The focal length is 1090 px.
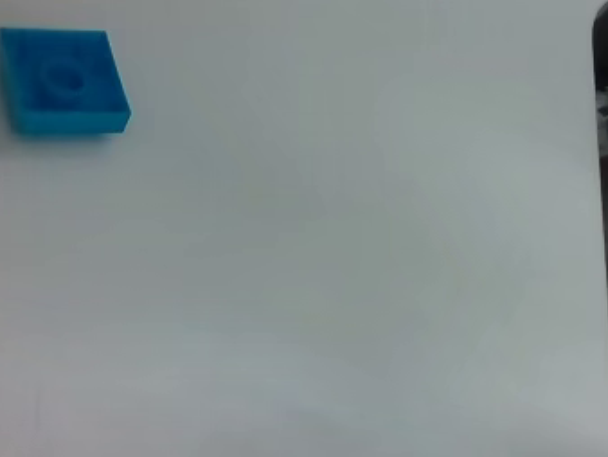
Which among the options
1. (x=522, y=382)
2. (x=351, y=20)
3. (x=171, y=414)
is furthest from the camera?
(x=351, y=20)

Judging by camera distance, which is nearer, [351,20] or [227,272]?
[227,272]

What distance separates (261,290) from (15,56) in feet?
0.316

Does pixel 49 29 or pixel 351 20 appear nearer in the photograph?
pixel 49 29

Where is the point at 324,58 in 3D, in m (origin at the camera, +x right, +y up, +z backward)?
(0.007, 0.059, -0.379)

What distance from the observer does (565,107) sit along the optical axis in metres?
0.415

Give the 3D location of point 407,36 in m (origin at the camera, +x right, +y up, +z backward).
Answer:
(0.038, 0.070, -0.403)

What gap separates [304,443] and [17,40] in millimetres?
140

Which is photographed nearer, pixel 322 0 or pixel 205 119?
pixel 205 119

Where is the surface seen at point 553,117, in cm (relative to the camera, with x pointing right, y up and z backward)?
(9.2, 4.1, -40.9)

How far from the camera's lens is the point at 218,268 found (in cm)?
31.2

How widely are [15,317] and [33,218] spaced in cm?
3.2

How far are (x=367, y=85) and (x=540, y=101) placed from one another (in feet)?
0.240

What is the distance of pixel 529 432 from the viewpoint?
1.054ft

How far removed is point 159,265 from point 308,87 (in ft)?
0.312

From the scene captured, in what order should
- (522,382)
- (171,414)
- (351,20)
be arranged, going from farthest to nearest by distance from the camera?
(351,20)
(522,382)
(171,414)

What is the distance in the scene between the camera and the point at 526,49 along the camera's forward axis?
0.426 metres

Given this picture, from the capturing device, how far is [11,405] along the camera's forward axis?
0.265m

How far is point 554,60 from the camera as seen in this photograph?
42.9 centimetres

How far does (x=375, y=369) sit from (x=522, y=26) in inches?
7.15

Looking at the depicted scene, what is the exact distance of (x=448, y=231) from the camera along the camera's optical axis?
35.6cm

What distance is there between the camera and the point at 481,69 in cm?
40.9

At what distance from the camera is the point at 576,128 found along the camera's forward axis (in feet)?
1.347
